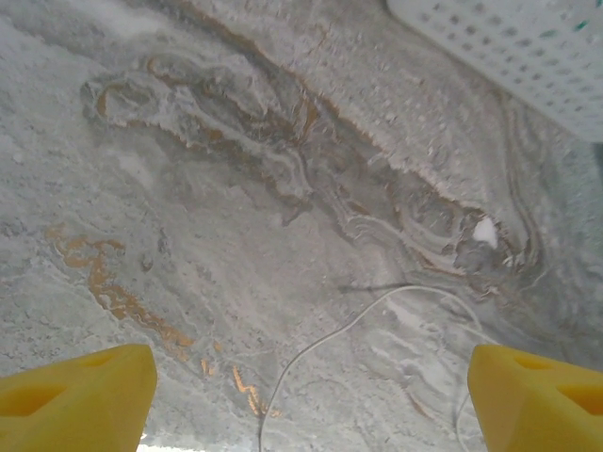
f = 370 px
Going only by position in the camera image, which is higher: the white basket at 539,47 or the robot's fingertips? the white basket at 539,47
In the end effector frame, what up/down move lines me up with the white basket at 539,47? 2.9 in up
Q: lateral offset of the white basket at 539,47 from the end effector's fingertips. 4.3 in to the right
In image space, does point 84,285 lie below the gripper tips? no
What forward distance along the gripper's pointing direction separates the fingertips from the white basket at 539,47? 5.1 in
